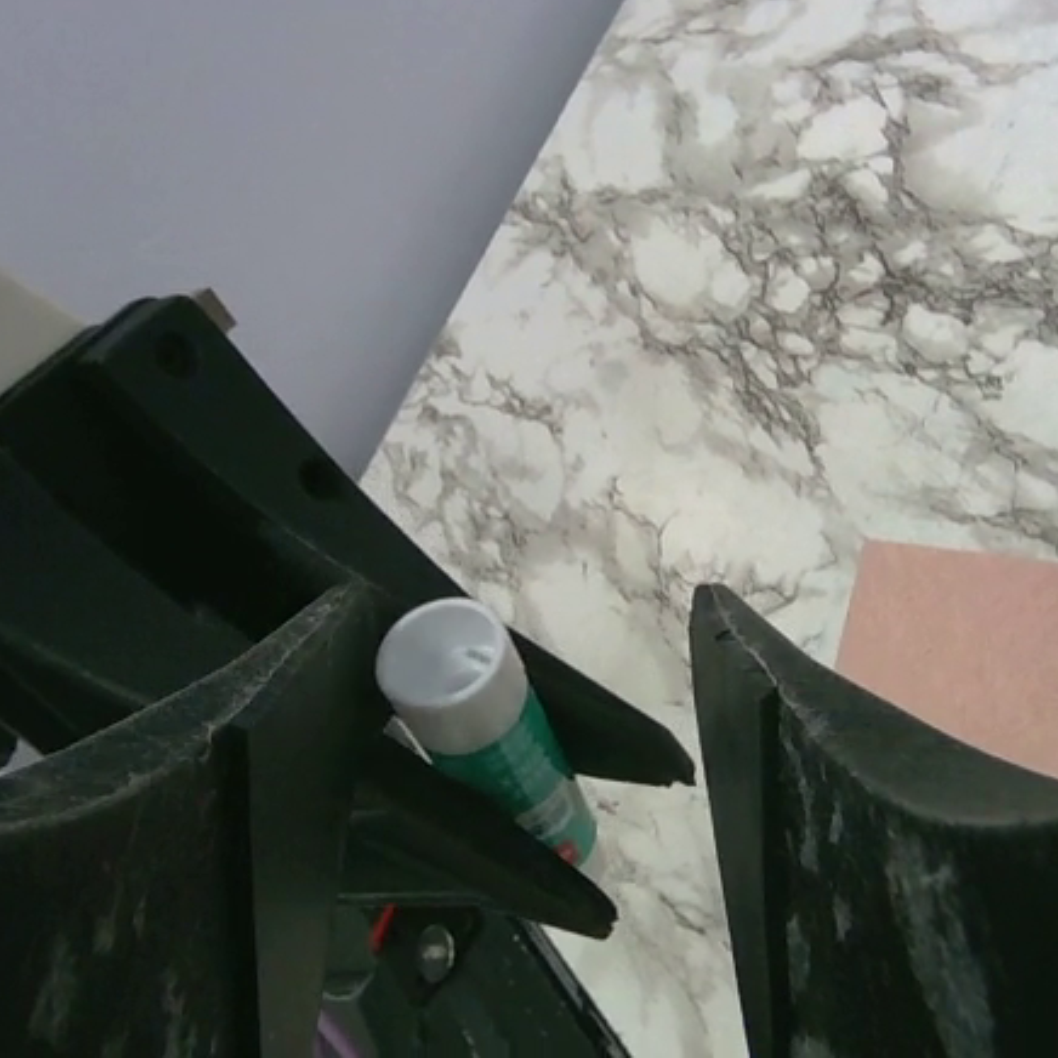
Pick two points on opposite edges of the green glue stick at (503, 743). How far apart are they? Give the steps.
Physical span ≈ 1.7 cm
Edges: (445, 773), (547, 722)
Span in pixels = √((547 - 445)² + (773 - 722)²) = 114 px
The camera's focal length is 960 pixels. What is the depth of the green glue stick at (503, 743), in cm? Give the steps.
Distance = focal length · physical span / span in pixels = 960 · 1.7 / 114 = 14.3 cm
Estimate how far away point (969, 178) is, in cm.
46.4
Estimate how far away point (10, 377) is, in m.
0.166
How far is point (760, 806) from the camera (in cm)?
9.7
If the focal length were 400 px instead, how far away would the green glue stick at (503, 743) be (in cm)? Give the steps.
Distance = focal length · physical span / span in pixels = 400 · 1.7 / 114 = 6.0 cm
